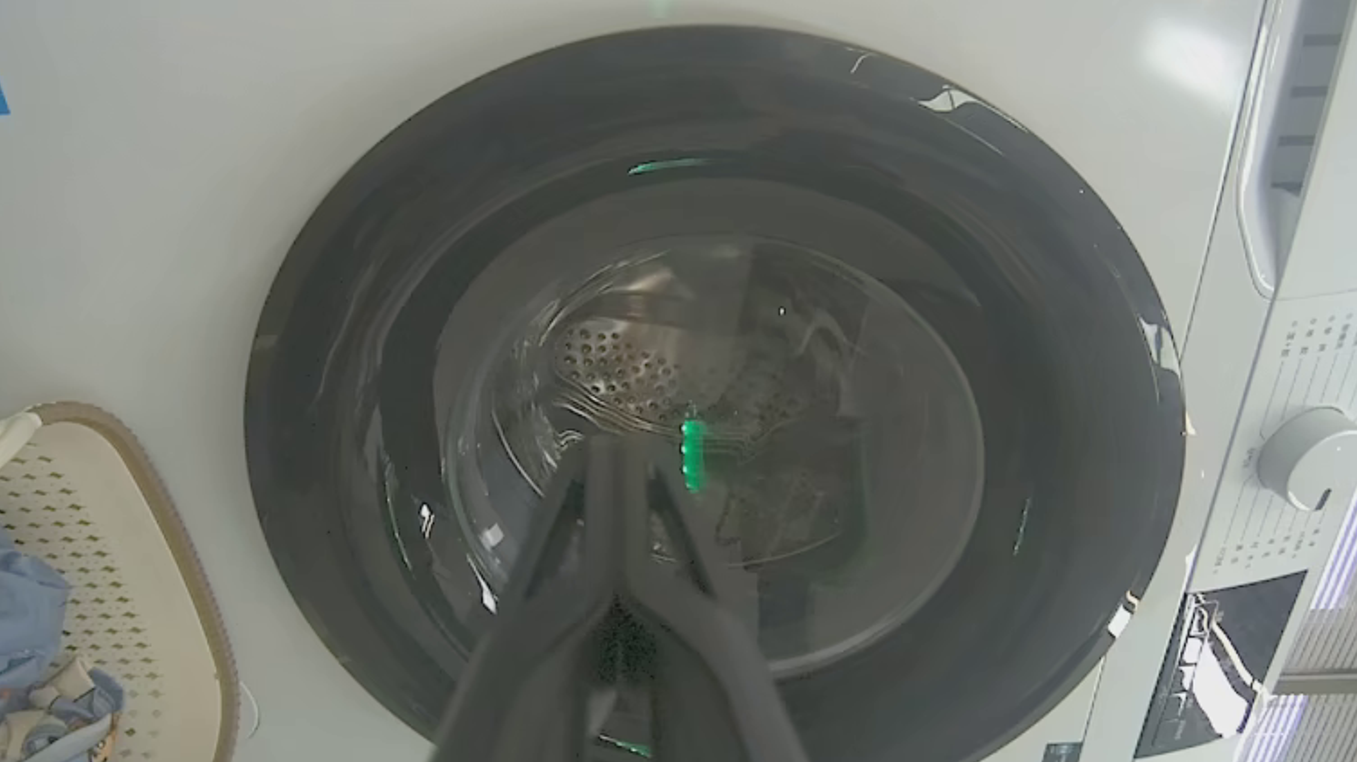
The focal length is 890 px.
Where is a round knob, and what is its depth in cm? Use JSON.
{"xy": [1318, 458], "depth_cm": 43.4}
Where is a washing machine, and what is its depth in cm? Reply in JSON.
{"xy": [901, 179], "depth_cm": 36.9}
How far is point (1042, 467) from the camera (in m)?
0.431
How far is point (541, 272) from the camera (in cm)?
42.6
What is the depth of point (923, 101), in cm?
34.7
